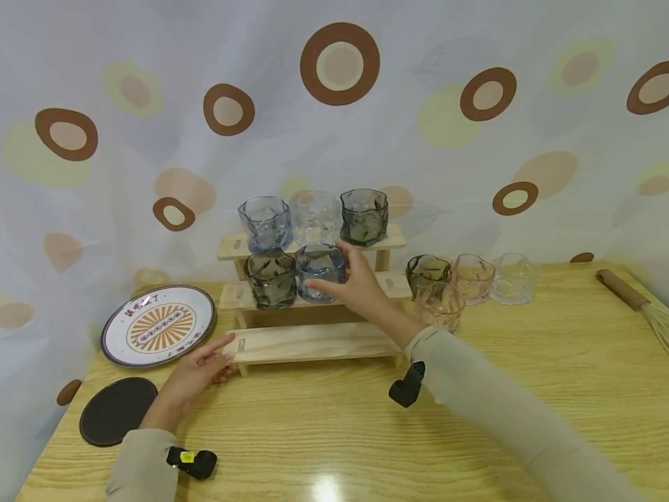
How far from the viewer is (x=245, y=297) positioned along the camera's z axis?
1.754 feet

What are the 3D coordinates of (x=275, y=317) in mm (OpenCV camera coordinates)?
(-103, 128, 594)

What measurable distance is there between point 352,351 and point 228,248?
0.871ft

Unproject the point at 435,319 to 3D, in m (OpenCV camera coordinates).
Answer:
(0.162, 0.123, 0.564)

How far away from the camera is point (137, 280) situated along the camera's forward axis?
2.253 feet

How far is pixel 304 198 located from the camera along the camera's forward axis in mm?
565

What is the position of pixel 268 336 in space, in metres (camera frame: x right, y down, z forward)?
(-0.105, 0.151, 0.541)

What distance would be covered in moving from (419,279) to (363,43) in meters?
0.427

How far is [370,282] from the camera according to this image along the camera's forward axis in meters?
0.461

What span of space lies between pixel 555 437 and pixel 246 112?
525mm

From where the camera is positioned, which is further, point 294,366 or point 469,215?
point 469,215

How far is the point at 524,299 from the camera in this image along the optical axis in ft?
2.108

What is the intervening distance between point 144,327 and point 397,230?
494 millimetres

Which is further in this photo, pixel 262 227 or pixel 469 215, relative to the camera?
pixel 469 215

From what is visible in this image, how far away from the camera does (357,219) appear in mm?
528

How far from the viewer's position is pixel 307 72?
0.444m

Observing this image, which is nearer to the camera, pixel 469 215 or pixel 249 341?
pixel 249 341

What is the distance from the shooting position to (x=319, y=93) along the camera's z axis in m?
0.462

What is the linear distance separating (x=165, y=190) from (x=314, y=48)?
0.325 m

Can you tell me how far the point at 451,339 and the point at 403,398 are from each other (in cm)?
9.8

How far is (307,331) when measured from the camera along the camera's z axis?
0.546 metres
